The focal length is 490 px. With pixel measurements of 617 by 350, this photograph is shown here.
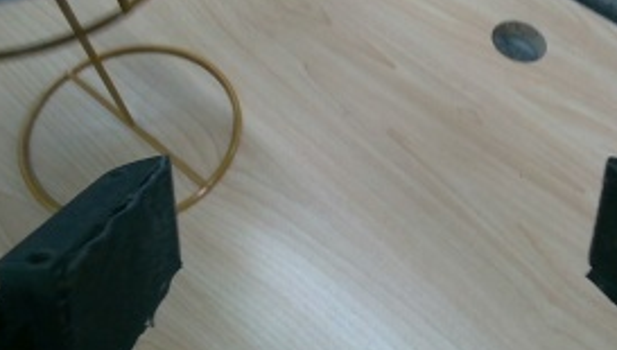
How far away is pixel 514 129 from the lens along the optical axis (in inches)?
14.85

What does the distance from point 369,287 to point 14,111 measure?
11.55 inches

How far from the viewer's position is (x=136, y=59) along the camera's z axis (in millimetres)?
405

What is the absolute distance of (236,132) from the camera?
37.1 centimetres

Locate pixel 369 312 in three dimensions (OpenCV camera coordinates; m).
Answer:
(0.039, 0.087, 0.314)

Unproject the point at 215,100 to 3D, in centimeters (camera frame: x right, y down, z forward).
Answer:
(-7.2, -5.9, 38.7)

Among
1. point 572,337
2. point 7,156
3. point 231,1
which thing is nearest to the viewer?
point 572,337

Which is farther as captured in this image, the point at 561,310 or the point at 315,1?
the point at 315,1

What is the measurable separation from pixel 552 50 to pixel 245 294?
12.97 inches

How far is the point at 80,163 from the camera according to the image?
1.184 feet

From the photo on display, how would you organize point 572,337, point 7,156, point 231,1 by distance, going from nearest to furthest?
1. point 572,337
2. point 7,156
3. point 231,1

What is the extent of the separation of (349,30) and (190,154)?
17.4 cm

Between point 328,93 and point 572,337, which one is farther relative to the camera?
point 328,93

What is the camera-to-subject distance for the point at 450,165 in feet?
1.19

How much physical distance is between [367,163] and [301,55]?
4.49 inches

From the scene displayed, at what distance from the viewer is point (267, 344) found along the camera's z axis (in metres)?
0.31

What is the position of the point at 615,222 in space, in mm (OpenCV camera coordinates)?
(54, 8, 83)

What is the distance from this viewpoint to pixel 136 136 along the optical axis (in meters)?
0.37

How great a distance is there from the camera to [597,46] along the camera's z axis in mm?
418

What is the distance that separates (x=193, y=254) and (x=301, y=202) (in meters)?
0.08

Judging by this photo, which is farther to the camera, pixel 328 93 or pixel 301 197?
pixel 328 93

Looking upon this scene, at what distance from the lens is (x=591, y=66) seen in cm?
40.7

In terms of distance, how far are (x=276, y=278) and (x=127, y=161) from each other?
13.9 centimetres
